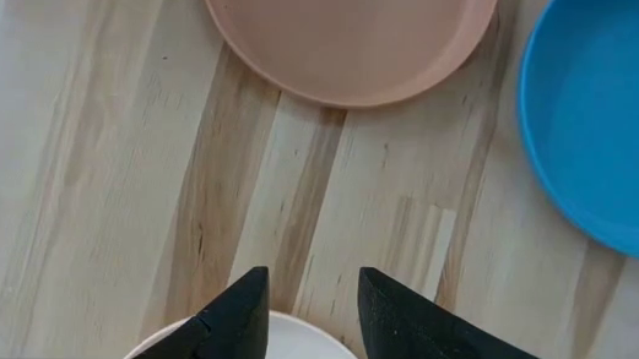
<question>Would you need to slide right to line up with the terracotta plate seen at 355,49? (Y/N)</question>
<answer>Y</answer>
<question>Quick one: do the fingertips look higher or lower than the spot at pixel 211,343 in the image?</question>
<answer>higher</answer>
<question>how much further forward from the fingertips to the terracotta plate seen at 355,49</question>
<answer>approx. 7.2 in</answer>
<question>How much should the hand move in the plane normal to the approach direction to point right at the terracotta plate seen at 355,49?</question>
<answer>right by 1.4 in; up by 2.7 in</answer>
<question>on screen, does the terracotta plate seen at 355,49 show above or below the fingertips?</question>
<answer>above</answer>
